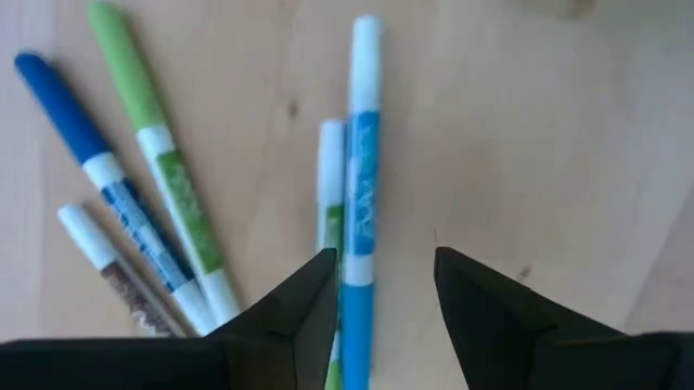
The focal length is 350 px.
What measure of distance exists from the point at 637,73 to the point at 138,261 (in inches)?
7.31

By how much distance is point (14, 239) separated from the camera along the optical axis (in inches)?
5.59

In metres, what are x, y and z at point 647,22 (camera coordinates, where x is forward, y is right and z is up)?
(0.099, 0.085, 0.050)

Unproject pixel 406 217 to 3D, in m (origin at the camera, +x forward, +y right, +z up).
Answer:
(0.119, 0.019, -0.006)

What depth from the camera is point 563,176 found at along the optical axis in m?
0.11

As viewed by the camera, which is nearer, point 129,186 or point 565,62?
point 565,62

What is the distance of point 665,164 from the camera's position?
105 mm

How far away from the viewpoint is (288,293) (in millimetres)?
75

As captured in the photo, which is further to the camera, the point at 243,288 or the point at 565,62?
the point at 243,288

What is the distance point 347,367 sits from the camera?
0.12 meters

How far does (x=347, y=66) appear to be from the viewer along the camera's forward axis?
114 mm

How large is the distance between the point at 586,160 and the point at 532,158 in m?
0.02

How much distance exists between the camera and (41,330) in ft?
0.49

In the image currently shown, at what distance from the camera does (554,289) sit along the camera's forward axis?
11.5 centimetres

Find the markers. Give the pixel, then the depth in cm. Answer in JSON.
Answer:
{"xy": [358, 195], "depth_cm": 11.2}

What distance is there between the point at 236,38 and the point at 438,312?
116 millimetres

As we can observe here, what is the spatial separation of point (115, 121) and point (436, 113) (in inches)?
4.56
